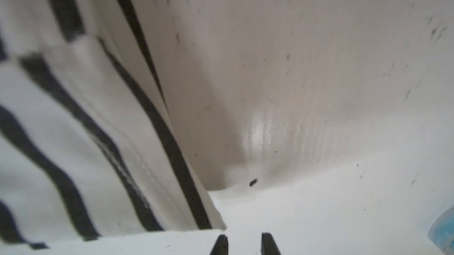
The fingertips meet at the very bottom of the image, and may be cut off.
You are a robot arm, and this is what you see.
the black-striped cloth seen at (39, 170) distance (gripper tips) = 3.5 inches
